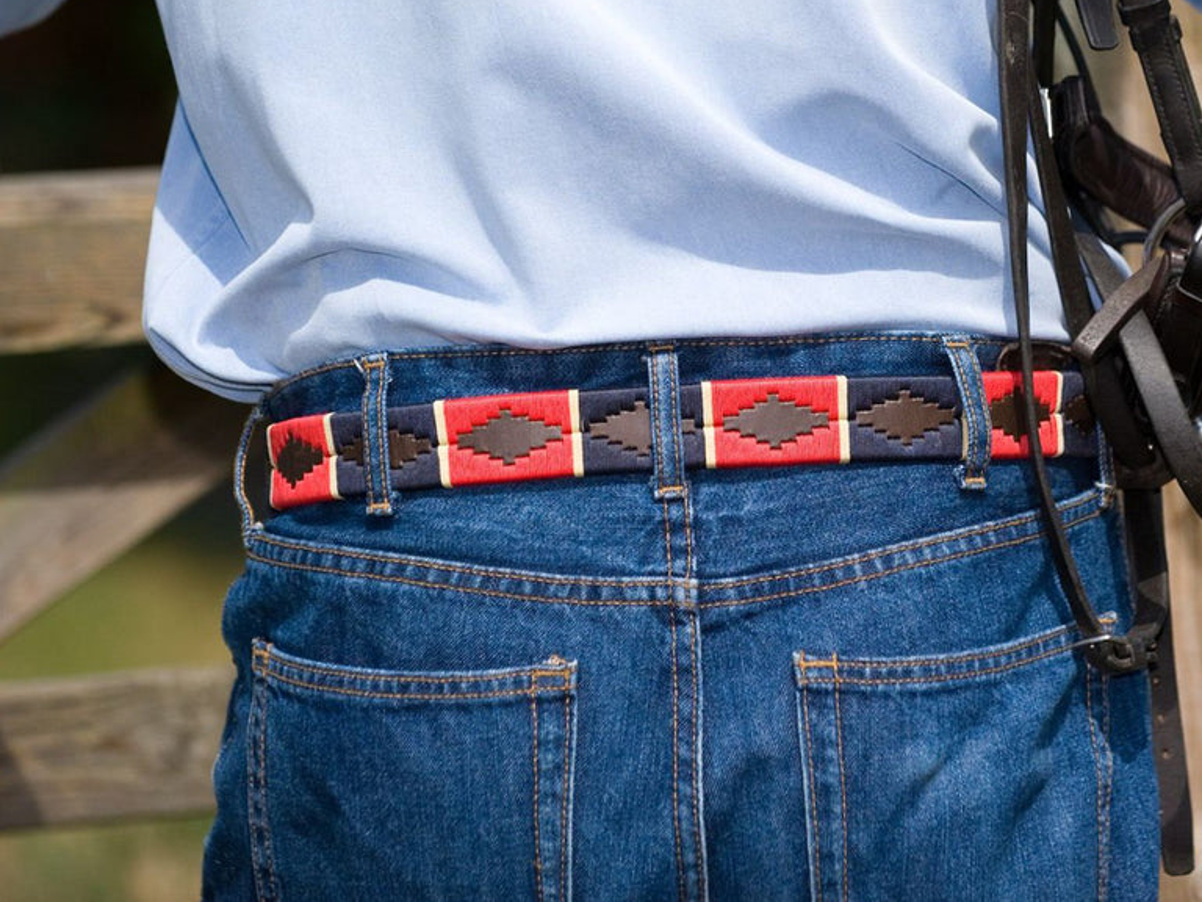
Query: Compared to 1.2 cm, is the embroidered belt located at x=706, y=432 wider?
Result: Yes.
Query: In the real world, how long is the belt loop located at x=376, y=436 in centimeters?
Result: 6.4 cm.
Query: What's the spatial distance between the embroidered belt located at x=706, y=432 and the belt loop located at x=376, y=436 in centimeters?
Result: 13.2 cm.
